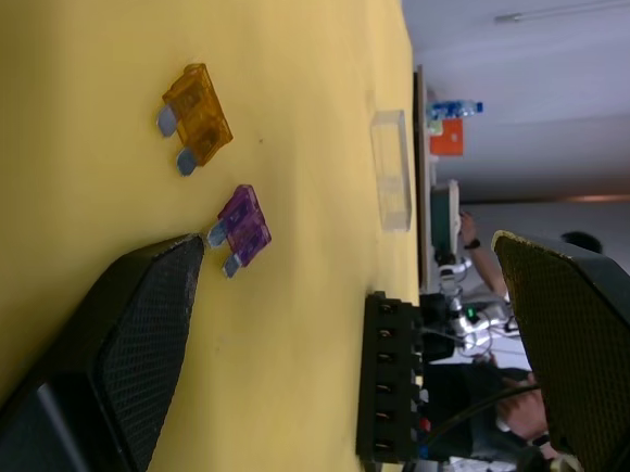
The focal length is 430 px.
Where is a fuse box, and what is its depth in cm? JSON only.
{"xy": [388, 375], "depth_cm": 25.0}
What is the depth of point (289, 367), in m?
0.15
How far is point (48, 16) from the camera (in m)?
0.07
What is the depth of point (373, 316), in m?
0.27
